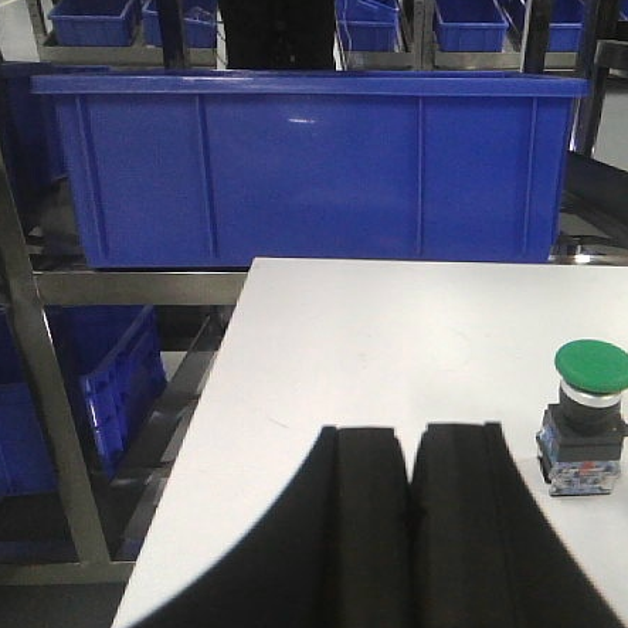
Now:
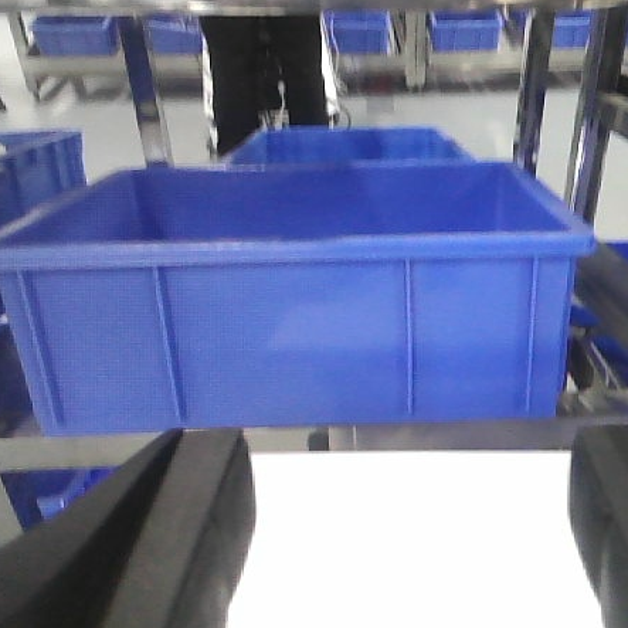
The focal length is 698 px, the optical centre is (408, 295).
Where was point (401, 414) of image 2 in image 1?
[411, 253]
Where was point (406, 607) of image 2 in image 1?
[415, 349]
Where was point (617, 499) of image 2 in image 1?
on the gripper
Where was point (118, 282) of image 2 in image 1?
[163, 110]
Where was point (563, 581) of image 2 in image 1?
[551, 338]
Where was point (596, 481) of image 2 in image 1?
on the gripper
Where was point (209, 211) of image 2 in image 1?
hidden
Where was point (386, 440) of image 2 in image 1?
hidden
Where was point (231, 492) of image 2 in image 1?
on the gripper
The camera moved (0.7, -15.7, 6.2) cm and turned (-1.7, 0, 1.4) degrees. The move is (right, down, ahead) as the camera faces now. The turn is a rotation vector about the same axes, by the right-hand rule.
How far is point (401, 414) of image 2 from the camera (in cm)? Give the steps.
In image 1: (411, 253)
Lens distortion: small
Corrected for the turn = (411, 253) rotated by (1.7, 0, -1.4) degrees = (410, 232)
Shift in y = 232 - 414 = -182 px
Pixels from centre = 232 - 295 = -63 px
Depth = (focal length · move down - pixels from centre · move ahead) / shift = (698 · (-15.7) - (-63) · 6.2) / (-182) = (-10958.6 - (-390.6)) / (-182) = -10568 / (-182) = 58.1 cm
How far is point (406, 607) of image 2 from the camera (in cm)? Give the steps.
In image 1: (415, 349)
Lens distortion: small
Corrected for the turn = (415, 349) rotated by (1.7, 0, -1.4) degrees = (416, 328)
Shift in y = 328 - 607 = -279 px
Pixels from centre = 328 - 295 = 33 px
Depth = (focal length · move down - pixels from centre · move ahead) / shift = (698 · (-15.7) - 33 · 6.2) / (-279) = (-10958.6 - 204.6) / (-279) = -11163.2 / (-279) = 40.0 cm
